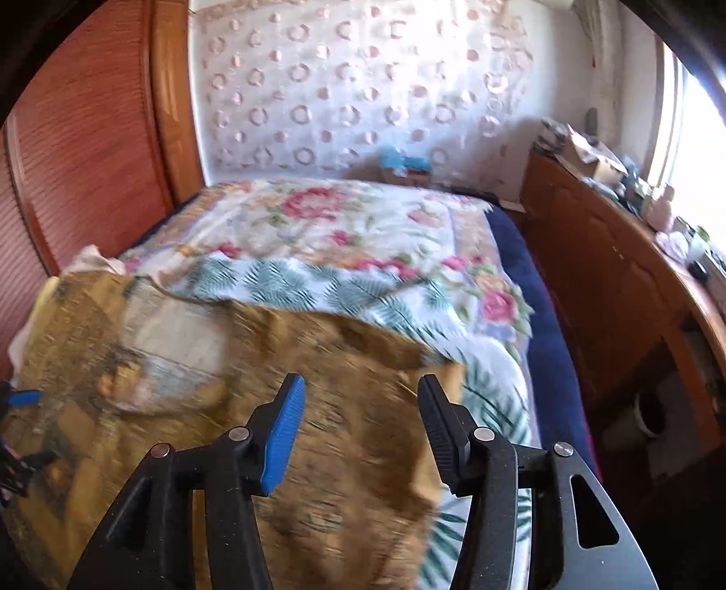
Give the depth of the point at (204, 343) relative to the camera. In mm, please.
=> 218 mm
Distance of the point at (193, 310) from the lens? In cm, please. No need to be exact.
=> 25 cm
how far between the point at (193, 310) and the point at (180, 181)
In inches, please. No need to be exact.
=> 50 in
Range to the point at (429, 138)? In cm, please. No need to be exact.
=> 151 cm
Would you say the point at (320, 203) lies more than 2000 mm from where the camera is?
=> no
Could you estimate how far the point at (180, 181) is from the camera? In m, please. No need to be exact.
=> 1.07 m
